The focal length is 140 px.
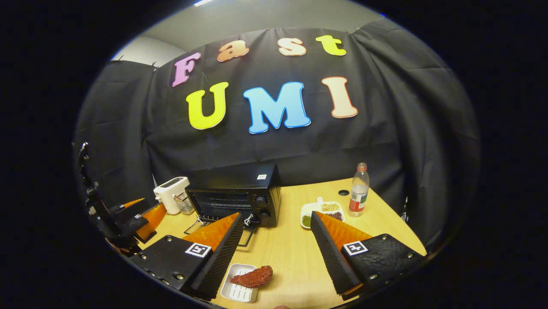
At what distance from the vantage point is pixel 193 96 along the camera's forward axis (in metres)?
0.731

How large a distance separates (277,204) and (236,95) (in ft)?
2.283

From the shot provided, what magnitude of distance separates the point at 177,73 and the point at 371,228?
1.571m

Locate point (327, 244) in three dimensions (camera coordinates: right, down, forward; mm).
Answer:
(40, 77, 81)

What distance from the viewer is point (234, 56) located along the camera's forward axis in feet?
2.157

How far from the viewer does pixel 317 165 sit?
2.415ft

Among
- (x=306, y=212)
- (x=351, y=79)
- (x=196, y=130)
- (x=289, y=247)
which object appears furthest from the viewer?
(x=196, y=130)

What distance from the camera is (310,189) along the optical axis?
2.263 feet

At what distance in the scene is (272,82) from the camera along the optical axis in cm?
68.2

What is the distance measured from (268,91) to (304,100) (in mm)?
207

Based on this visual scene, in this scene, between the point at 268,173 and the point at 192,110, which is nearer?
the point at 268,173

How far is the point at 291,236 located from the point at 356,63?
1.111 metres

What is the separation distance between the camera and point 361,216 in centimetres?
38.3

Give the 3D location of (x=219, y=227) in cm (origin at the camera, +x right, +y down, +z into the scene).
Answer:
(-5.3, 7.4, 10.5)

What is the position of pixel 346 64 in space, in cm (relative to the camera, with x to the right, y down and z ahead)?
(44.7, -66.7, 60.1)

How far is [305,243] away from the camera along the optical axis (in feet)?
1.100

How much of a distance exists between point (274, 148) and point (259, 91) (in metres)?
0.379

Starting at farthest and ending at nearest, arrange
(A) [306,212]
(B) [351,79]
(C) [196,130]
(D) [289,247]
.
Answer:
(C) [196,130], (B) [351,79], (A) [306,212], (D) [289,247]

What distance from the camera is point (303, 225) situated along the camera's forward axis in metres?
0.405

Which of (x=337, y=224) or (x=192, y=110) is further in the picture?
(x=192, y=110)

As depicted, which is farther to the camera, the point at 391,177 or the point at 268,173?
the point at 391,177

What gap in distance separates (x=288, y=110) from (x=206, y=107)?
1.702 ft

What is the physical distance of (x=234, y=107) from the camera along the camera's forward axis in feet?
2.403
